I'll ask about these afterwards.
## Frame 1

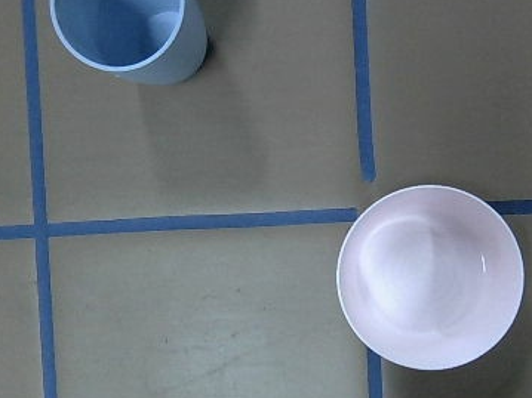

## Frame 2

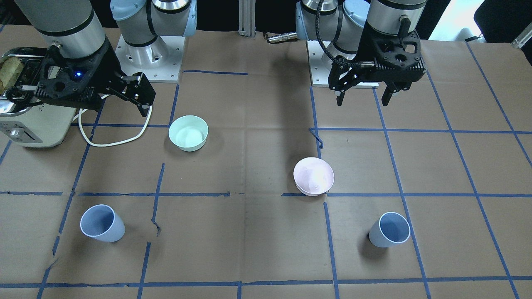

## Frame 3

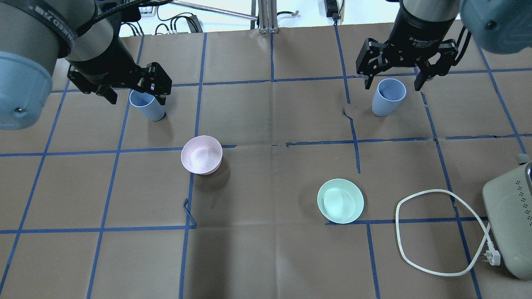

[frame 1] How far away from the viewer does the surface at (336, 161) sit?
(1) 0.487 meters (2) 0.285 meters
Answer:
1
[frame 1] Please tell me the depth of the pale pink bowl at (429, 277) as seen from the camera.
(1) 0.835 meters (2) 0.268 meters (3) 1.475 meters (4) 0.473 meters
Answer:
4
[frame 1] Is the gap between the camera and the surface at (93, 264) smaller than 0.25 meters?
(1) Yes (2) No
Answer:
2
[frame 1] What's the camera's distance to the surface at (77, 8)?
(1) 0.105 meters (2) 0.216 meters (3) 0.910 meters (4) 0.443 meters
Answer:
4
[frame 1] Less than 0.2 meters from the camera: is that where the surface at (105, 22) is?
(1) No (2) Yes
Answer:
1
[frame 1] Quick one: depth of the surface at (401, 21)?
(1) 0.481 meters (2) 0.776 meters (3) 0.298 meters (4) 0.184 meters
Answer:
1
